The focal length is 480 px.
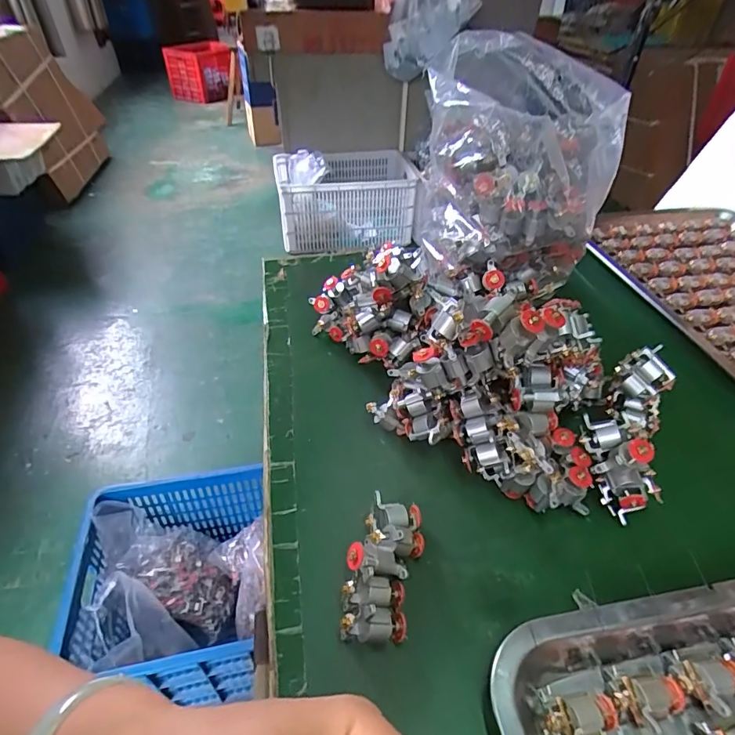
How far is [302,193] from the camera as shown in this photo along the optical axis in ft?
6.544

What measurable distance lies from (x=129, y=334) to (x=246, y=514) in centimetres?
97.3

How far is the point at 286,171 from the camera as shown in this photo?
6.715ft

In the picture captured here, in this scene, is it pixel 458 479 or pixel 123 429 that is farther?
pixel 123 429

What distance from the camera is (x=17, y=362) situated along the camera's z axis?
155.7 centimetres

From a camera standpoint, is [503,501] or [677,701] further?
[503,501]

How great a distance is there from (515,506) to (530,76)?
347 mm

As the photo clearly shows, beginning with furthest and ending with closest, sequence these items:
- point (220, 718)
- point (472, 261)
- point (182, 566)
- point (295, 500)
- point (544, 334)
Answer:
point (182, 566) > point (472, 261) > point (295, 500) > point (544, 334) > point (220, 718)

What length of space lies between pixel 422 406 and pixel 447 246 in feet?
0.514

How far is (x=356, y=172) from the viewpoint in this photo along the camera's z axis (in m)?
2.188

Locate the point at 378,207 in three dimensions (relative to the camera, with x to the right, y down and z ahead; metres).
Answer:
(0.045, -0.676, 2.026)

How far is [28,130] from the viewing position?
7.017 feet

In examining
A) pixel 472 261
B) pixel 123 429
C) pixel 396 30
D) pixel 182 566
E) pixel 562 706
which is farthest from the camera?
pixel 396 30

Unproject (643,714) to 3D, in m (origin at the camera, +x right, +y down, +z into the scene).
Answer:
(0.128, 0.161, 0.223)

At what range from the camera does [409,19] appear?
1.731 m

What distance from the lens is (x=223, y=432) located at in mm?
1408

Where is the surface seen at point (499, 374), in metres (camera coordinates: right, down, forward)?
(0.092, 0.005, 0.335)

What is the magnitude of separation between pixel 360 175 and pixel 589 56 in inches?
38.88

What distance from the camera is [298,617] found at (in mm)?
262

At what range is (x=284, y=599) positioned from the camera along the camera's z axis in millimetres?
270

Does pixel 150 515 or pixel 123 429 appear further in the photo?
pixel 123 429

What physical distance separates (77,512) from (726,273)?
1.372 meters

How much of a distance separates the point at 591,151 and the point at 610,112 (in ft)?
0.091
